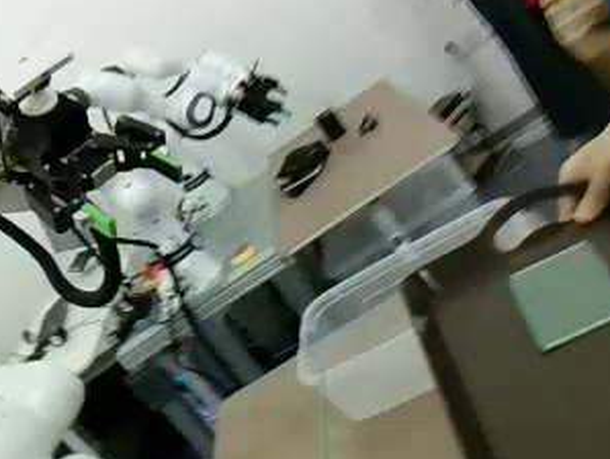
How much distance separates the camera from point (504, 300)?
Around 0.611 meters.

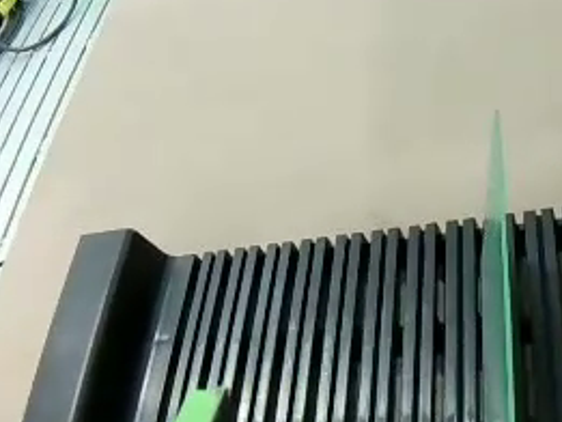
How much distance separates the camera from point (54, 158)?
Around 0.483 meters.

